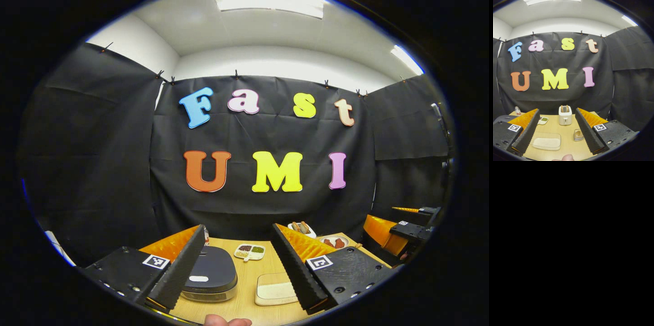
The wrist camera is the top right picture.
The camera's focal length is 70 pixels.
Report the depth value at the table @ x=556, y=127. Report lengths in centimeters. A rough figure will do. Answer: 53 centimeters.
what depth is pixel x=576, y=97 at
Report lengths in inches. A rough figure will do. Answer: 38 inches.
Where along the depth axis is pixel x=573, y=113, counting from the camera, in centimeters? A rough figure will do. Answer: 95 centimeters.
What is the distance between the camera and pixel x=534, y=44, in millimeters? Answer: 838 millimeters.
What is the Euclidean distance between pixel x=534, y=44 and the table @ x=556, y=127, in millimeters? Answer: 1268 millimeters.
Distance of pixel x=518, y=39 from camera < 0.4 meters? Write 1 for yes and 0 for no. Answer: 0
